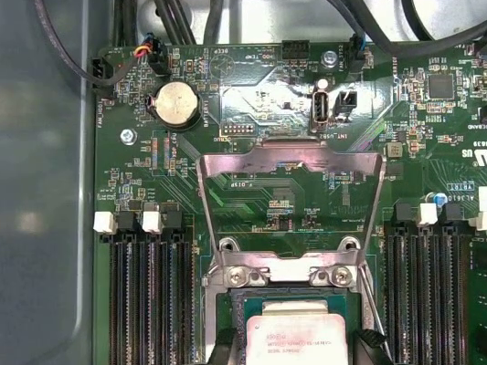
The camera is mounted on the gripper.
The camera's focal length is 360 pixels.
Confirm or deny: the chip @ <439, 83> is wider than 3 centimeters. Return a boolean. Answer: False
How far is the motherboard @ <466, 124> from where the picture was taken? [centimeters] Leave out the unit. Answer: 16.7
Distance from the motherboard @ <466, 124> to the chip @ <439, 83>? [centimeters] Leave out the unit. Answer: 2.3
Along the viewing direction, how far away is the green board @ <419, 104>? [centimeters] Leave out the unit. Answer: 16.8
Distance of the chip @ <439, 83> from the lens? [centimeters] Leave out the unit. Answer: 16.8
